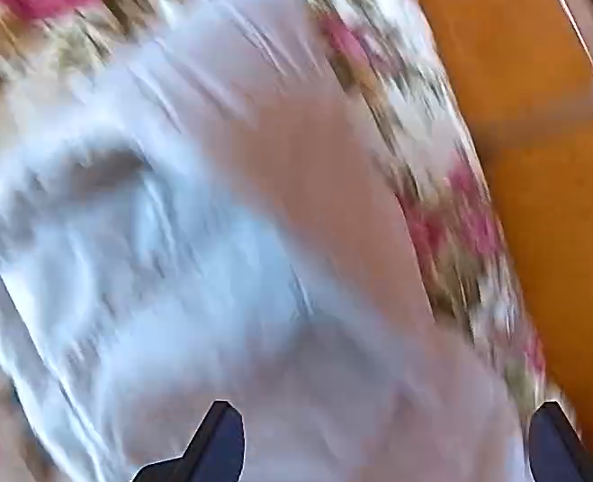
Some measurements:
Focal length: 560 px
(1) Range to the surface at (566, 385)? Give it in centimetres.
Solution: 41.3 centimetres
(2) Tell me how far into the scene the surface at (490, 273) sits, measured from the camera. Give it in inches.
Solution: 12.2 inches
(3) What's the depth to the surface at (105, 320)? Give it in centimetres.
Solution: 13.5 centimetres
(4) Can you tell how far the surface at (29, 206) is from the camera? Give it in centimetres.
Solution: 13.1 centimetres
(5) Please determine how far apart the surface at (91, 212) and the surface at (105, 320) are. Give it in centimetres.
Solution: 2.7 centimetres
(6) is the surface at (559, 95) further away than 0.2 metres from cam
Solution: Yes
